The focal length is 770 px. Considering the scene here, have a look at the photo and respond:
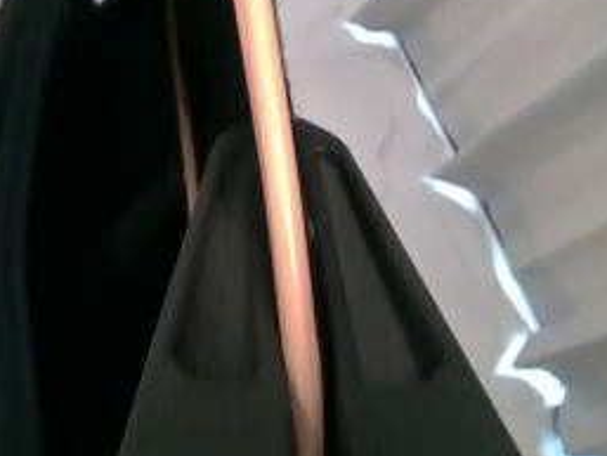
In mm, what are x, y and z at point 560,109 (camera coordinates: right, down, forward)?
(449, -211, 1404)

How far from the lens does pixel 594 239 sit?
4.729 ft

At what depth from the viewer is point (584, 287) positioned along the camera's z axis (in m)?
1.489

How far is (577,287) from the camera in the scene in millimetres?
1506

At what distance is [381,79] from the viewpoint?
1678mm

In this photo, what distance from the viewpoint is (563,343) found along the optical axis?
1488 mm

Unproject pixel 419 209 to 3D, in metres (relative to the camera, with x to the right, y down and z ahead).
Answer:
(0.228, -0.041, 1.591)

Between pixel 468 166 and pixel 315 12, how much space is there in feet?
1.520

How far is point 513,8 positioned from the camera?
4.742 ft

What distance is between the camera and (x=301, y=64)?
1591 mm

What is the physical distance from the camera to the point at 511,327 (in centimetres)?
157.9

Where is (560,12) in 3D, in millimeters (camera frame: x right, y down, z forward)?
(443, -375, 1365)

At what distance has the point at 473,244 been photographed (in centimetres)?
161.6
